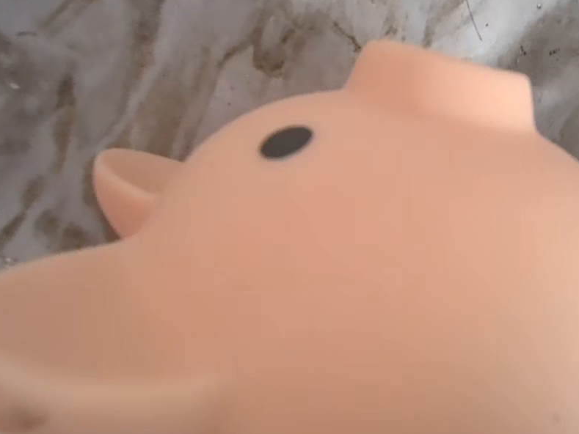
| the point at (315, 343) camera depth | 5.7 cm |
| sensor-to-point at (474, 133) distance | 6.9 cm |
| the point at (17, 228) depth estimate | 13.1 cm |
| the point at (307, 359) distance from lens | 5.7 cm |
